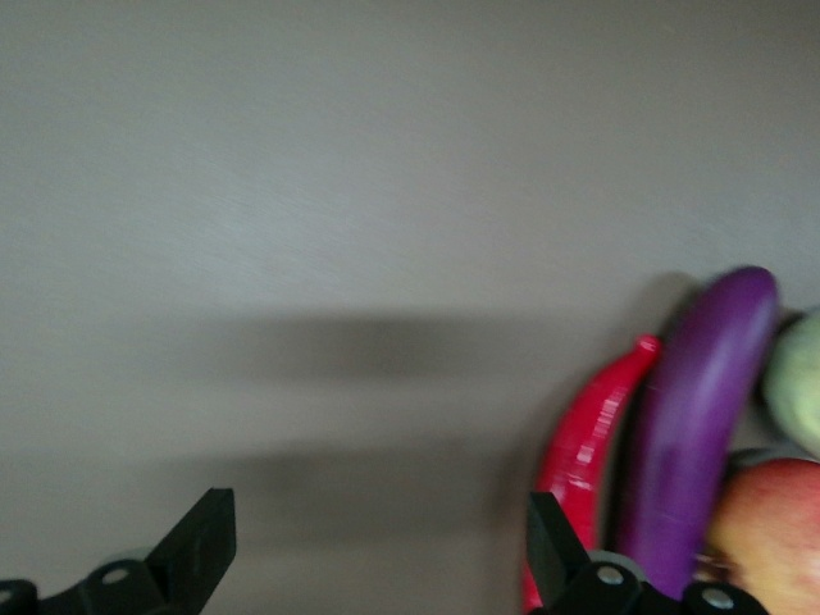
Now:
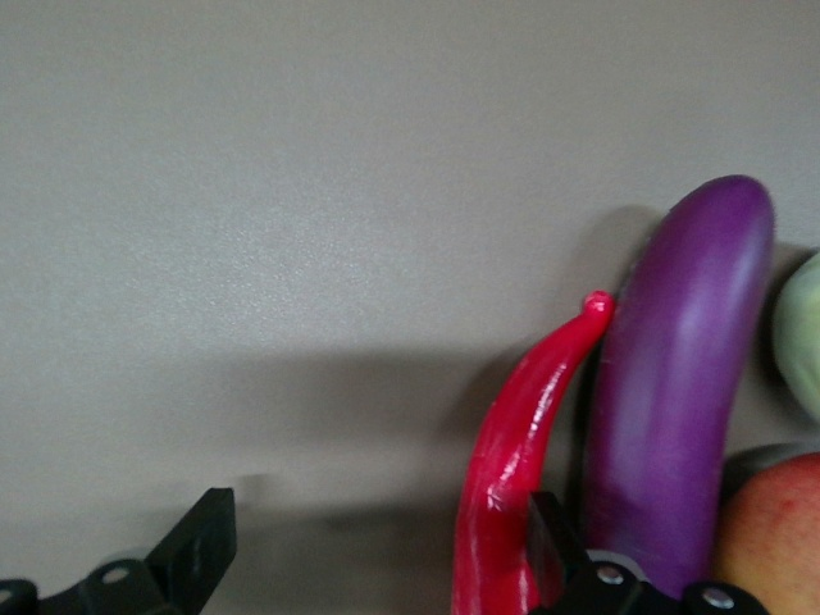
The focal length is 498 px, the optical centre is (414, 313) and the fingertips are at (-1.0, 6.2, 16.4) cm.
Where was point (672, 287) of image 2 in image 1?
[703, 343]
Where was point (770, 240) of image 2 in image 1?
[773, 314]
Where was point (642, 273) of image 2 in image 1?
[683, 329]
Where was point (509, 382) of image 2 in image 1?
[581, 396]
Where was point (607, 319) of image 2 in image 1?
[655, 356]
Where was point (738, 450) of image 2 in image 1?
[733, 450]
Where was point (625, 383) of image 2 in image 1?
[663, 406]
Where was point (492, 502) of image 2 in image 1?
[569, 480]
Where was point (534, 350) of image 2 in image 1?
[599, 374]
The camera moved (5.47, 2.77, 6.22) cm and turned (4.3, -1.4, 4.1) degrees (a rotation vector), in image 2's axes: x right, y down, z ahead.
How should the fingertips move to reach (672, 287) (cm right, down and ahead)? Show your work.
Same point in image 1: (703, 343)
Lens distortion: small
With the camera's turn undone = (703, 343) rotated by (-4.3, 1.4, -4.1) degrees = (724, 360)
Shift in y = 360 - 287 = 73 px
Pixels from centre = 360 - 313 = 47 px
Depth = (focal length · move down - pixels from centre · move ahead) / shift = (498 · 2.77 - 47 · 6.22) / 73 = (1379.46 - 292.34) / 73 = 1087.12 / 73 = 14.9 cm
Right of the camera = (x - centre x) · depth / focal length = (672 - 414) · 14.9 / 498 = 7.7 cm
Down from the camera = (y - centre y) · depth / focal length = (287 - 313) · 14.9 / 498 = -0.8 cm
Offset = (right, down, depth) - fingertips = (7.7, -0.8, 14.9) - (-1.0, 6.2, 16.4) = (8.7, -7.0, -1.5) cm
Between the fingers? no
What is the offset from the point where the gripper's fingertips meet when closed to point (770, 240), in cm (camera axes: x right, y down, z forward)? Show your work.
Same point in image 1: (773, 314)
Lens distortion: small
With the camera's turn undone = (773, 314) rotated by (-4.3, 1.4, -4.1) degrees = (793, 325)
Shift in y = 325 - 240 = 85 px
Pixels from centre = 325 - 313 = 12 px
Depth = (focal length · move down - pixels from centre · move ahead) / shift = (498 · 2.77 - 12 · 6.22) / 85 = (1379.46 - 74.64) / 85 = 1304.82 / 85 = 15.4 cm
Right of the camera ≈ 11.2 cm
Down from the camera ≈ -2.3 cm
Offset = (right, down, depth) - fingertips = (11.2, -2.3, 15.4) - (-1.0, 6.2, 16.4) = (12.2, -8.5, -1.0) cm
Between the fingers? no
